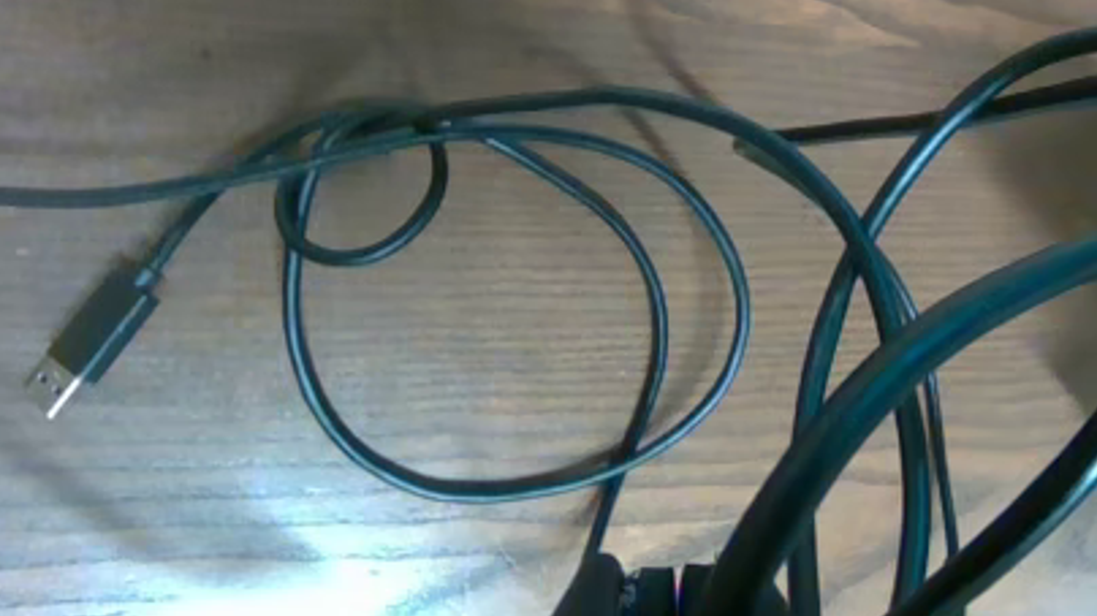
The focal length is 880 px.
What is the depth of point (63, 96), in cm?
23.8
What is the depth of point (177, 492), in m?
0.25
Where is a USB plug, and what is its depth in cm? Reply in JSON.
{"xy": [109, 318], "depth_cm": 23.9}
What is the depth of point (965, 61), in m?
0.37
